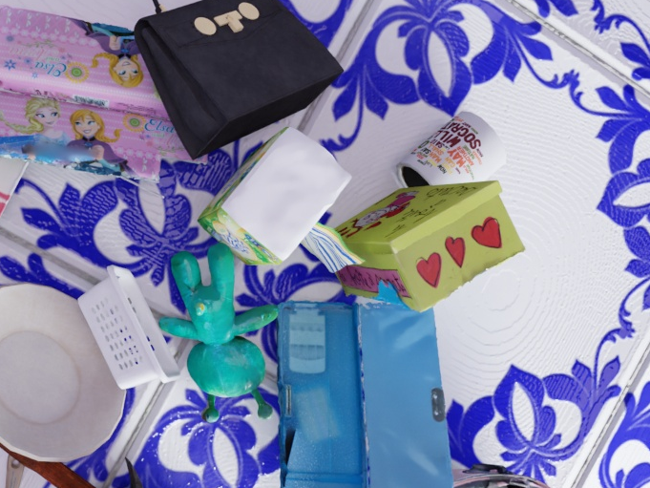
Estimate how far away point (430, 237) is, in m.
0.834
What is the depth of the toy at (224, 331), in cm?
91.6
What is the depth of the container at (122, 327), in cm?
89.7
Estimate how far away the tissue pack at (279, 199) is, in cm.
86.3
